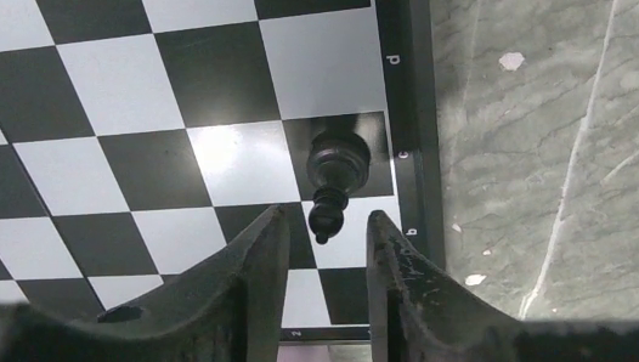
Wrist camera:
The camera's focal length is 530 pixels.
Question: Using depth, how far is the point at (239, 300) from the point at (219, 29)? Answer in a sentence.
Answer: Measured point to point, the point at (239, 300) and the point at (219, 29) are 3.5 inches apart.

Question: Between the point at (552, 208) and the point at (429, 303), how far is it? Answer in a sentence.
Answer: The 3D distance between the point at (429, 303) and the point at (552, 208) comes to 5.0 inches.

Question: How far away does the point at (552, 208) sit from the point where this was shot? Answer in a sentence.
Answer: Seen from the camera, the point at (552, 208) lies at a depth of 7.4 inches.

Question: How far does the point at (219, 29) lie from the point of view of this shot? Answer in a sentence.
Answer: Measured from the camera, the point at (219, 29) is 5.8 inches away.

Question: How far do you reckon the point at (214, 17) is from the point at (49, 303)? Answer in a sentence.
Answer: From the point at (214, 17) to the point at (49, 303) it is 6.1 inches.

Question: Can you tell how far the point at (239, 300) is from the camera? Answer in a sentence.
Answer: As far as I can tell, the point at (239, 300) is 3.4 inches from the camera.

